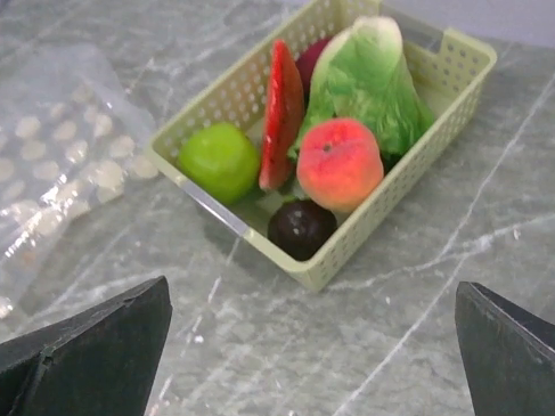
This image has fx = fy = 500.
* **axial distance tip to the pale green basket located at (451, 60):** 15.0 inches
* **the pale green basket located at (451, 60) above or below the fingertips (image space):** above
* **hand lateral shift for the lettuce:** 1.2 inches to the right
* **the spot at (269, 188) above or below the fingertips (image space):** above
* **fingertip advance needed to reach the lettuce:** 12.1 inches
